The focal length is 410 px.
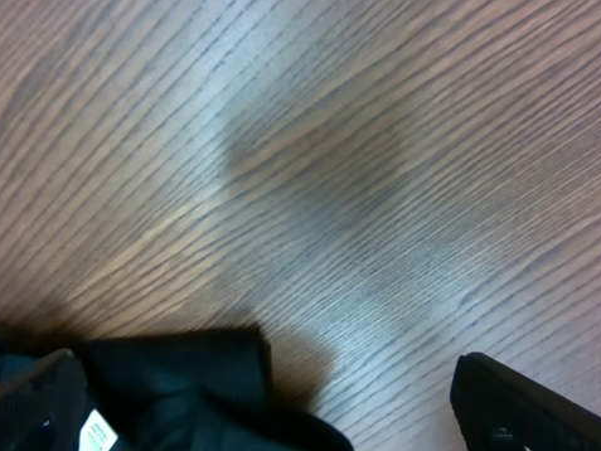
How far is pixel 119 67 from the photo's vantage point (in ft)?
0.76

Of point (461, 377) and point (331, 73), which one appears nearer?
point (461, 377)

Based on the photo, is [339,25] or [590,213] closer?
[339,25]

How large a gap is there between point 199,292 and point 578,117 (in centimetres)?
25.8

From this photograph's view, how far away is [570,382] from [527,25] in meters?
0.24

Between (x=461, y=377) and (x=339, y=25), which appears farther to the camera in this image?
(x=339, y=25)

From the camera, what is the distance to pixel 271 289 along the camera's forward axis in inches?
10.99

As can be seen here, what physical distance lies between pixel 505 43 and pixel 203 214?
0.666 feet

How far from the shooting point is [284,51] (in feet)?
0.77

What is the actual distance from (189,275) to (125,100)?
0.12m

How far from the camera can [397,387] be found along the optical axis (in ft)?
1.00

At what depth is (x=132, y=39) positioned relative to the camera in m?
0.23

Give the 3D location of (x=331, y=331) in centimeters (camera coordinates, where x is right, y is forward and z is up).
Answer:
(2.2, 29.1, -7.5)

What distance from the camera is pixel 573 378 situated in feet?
1.00

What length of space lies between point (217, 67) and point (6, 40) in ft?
0.41

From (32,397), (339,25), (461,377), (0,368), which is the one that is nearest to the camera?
(32,397)

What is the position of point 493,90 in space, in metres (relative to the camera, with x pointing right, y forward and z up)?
(0.111, 0.244, 0.078)

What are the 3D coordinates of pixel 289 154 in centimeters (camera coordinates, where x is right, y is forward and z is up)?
(-0.7, 25.2, 4.4)

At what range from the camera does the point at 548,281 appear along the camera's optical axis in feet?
0.93

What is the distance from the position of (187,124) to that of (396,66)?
0.417ft

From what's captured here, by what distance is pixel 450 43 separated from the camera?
0.23 m

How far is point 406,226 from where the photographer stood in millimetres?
268

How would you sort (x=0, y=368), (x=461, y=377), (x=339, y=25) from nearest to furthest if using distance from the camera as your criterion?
(x=461, y=377) < (x=339, y=25) < (x=0, y=368)
